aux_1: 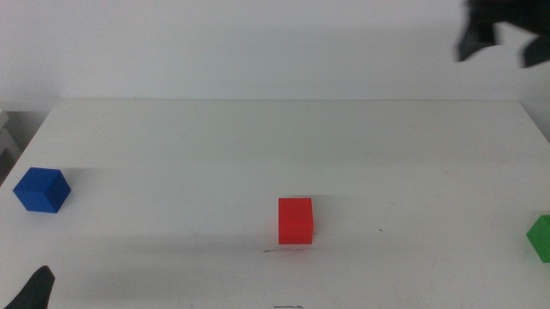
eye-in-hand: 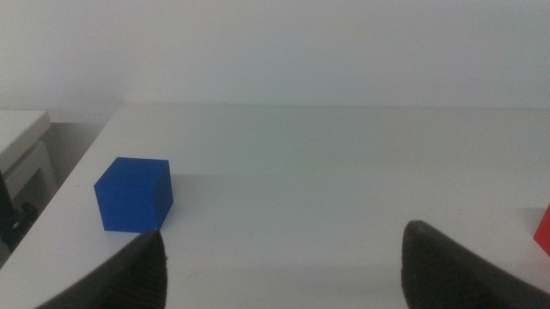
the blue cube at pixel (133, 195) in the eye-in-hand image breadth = 71mm
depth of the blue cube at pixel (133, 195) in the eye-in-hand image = 344mm
